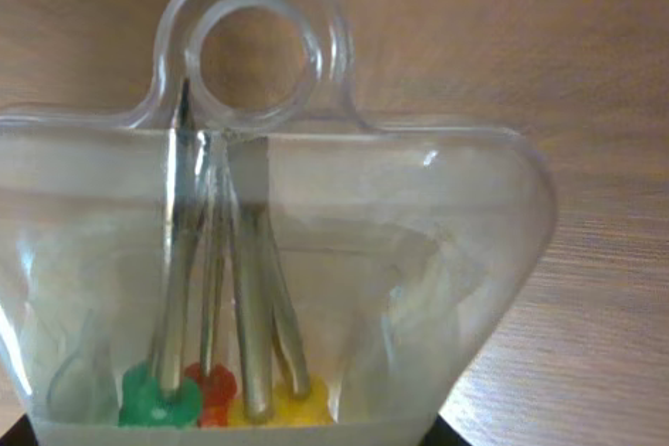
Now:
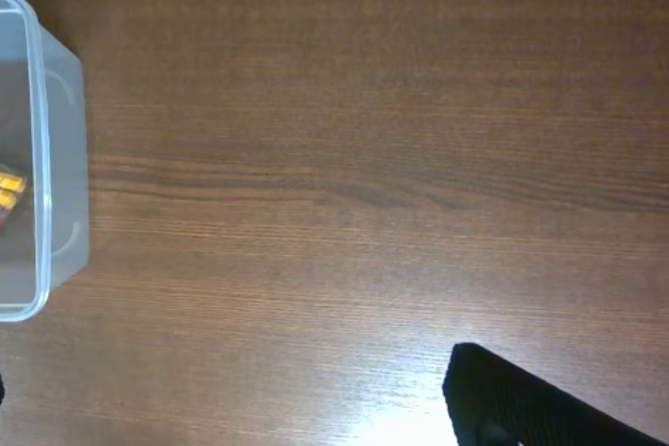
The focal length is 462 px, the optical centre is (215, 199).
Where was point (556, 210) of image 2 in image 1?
out of view
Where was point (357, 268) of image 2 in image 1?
out of view
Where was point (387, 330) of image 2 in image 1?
out of view
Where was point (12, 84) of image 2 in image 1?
out of view
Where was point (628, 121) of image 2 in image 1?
out of view
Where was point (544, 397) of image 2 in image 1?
on the gripper
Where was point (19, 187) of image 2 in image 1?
out of view
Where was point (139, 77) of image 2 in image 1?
out of view
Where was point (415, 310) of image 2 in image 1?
out of view
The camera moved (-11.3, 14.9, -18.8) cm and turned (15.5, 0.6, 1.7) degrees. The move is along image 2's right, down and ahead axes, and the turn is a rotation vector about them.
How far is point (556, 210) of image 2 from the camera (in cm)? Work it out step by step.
Same point in image 1: out of view, so can't triangulate
Estimated depth: about 32.5 cm
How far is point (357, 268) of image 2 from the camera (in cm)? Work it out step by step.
Same point in image 1: out of view, so can't triangulate
Estimated depth: about 34.0 cm
